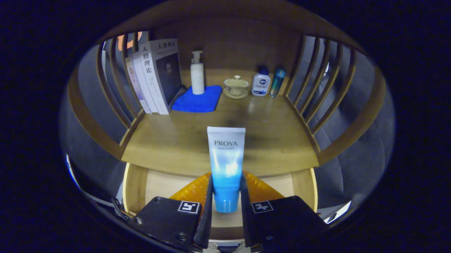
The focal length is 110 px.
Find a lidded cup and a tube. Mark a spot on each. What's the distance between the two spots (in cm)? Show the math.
Lidded cup: pixel (236, 86), depth ≈ 33.3 cm
Tube: pixel (226, 165), depth ≈ 11.8 cm
Offset across the image ≈ 19.9 cm
Depth offset = 33.3 − 11.8 = 21.5 cm
Distance = √(offset across the image² + depth offset²) = √(19.9² + 21.5²) = 29.3 cm
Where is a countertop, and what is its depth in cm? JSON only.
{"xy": [176, 140], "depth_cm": 25.2}
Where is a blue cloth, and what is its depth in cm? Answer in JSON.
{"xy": [197, 100], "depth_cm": 34.0}
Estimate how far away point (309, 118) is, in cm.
27.6
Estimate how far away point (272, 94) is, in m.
0.413
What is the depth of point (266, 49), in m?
0.268
